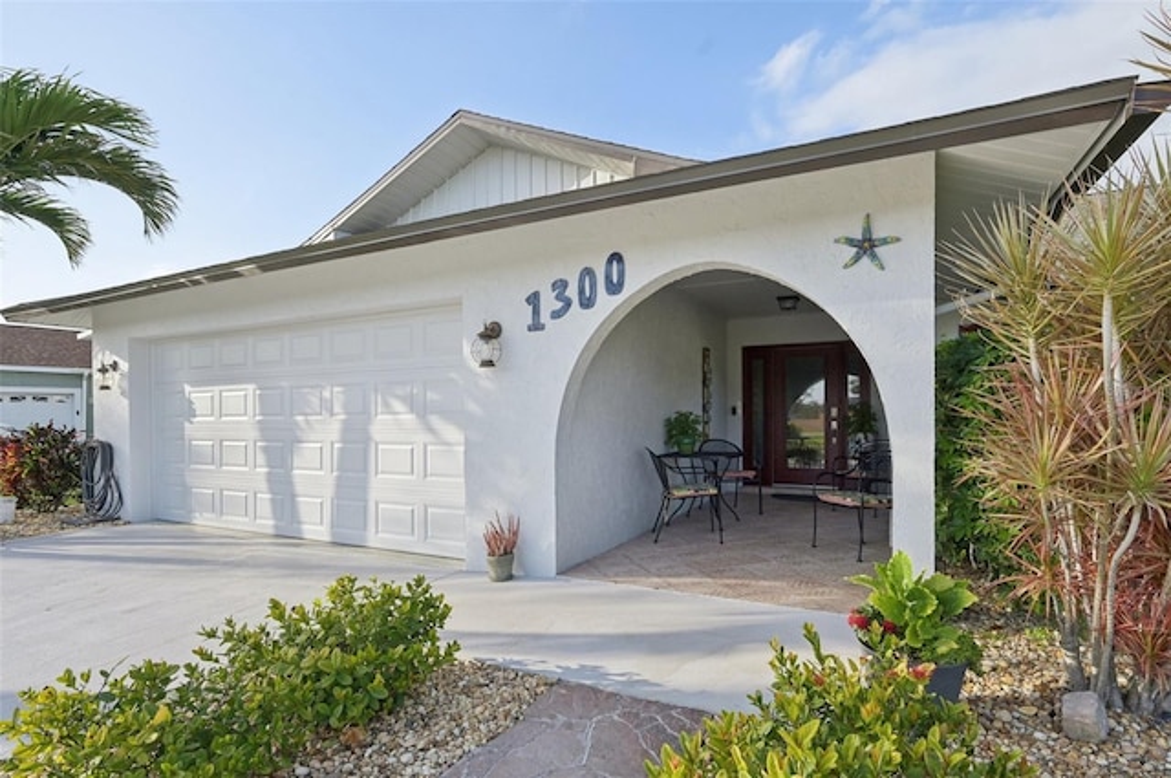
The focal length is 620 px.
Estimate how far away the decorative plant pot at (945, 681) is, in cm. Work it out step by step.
Edge pixels: (959, 664), (947, 701)
Actual size ~ 15.5 cm
Apparent size = sqrt((959 - 947)**2 + (701 - 664)**2) = 39 px
Depth = focal length * actual size / apparent size = 620 * 15.5 / 39 = 246.4 cm
